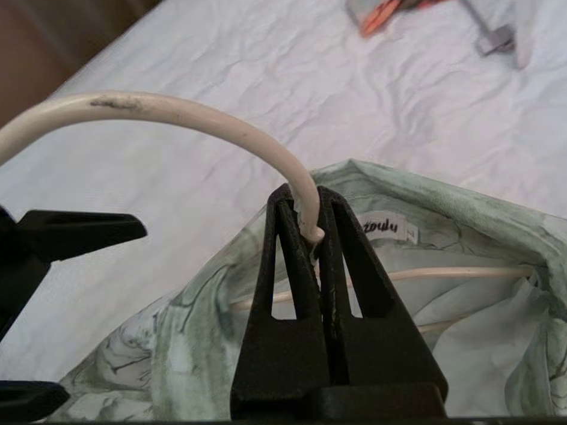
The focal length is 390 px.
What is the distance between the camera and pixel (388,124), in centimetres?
55.4
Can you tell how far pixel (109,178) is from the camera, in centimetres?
61.6
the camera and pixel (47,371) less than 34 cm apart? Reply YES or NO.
NO.
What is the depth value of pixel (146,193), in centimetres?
58.8
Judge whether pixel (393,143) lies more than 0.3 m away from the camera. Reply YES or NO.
YES.
